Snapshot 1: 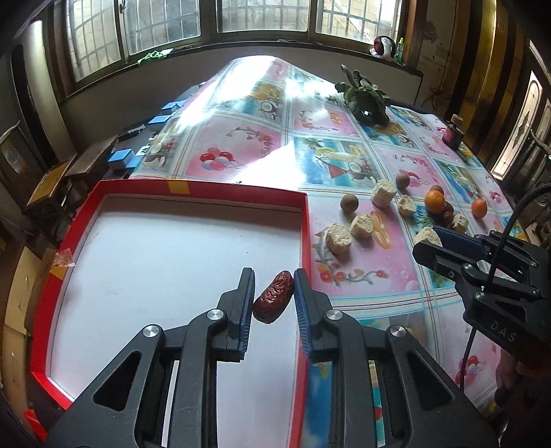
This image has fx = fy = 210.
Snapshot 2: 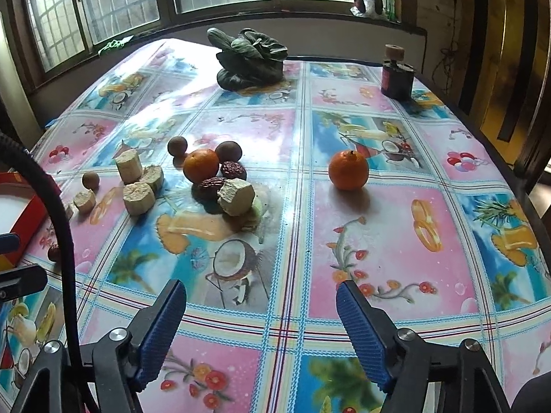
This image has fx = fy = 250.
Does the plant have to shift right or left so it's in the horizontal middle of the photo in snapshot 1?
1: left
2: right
1

